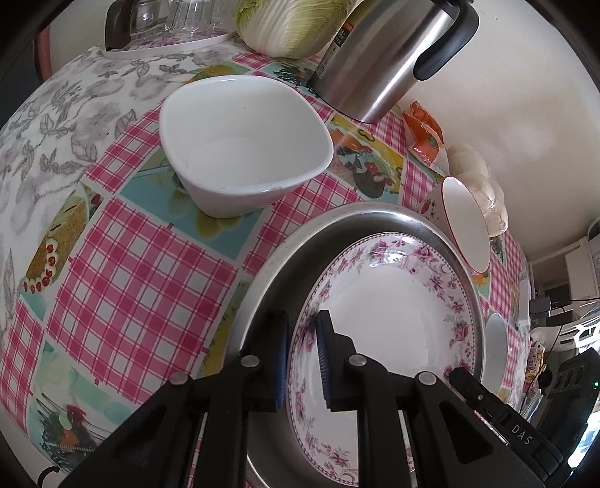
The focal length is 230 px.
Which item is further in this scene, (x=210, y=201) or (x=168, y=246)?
(x=168, y=246)

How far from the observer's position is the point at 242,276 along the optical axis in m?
0.161

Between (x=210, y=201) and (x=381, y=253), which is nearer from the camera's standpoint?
(x=210, y=201)

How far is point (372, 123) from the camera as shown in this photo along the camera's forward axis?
0.286m

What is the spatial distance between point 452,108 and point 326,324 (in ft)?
1.683

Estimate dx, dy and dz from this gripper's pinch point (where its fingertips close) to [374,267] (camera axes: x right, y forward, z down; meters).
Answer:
(0.053, 0.026, -0.028)

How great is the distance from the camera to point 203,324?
0.464 feet

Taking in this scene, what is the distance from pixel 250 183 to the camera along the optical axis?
0.180 m

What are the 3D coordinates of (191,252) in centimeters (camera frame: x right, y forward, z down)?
(-7.7, 15.1, -0.4)

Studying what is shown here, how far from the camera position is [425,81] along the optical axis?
1.000 feet

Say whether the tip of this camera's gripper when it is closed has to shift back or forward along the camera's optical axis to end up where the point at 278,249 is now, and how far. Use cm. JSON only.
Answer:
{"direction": "back", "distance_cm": 2.0}

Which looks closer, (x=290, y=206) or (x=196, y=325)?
(x=196, y=325)

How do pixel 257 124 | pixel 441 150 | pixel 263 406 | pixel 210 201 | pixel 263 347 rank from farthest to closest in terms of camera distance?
1. pixel 441 150
2. pixel 257 124
3. pixel 210 201
4. pixel 263 347
5. pixel 263 406

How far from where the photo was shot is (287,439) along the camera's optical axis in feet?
0.270

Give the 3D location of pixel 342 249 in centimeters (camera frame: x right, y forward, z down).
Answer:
(2.5, 12.9, -0.5)

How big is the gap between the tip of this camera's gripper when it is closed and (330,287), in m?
0.026

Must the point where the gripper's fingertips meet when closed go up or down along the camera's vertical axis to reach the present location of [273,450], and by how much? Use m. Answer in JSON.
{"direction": "down", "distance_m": 0.052}

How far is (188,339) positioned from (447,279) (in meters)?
0.209

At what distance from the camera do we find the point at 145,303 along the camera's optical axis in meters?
0.129

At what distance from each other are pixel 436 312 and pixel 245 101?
243mm

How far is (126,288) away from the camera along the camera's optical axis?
125 mm

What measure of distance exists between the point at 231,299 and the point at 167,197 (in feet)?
0.308

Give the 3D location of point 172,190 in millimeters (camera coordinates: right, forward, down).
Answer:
(-100, 156, -53)

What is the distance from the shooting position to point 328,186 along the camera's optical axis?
0.214 metres

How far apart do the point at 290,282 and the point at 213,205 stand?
6.7 cm

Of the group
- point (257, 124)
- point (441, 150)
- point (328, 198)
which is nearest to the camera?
point (257, 124)

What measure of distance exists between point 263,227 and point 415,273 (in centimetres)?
12.8
